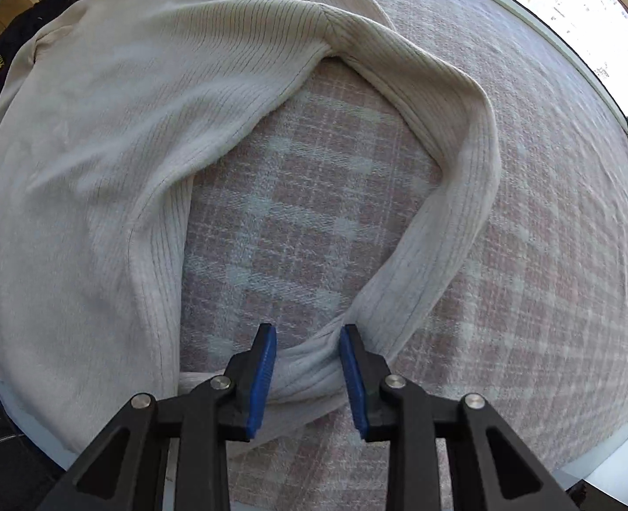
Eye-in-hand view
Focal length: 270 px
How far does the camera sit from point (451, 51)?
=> 189 mm
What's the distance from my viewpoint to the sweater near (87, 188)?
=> 125 mm
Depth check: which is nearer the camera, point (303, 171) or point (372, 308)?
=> point (372, 308)
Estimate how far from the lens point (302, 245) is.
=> 143 mm
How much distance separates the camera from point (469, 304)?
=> 146 mm
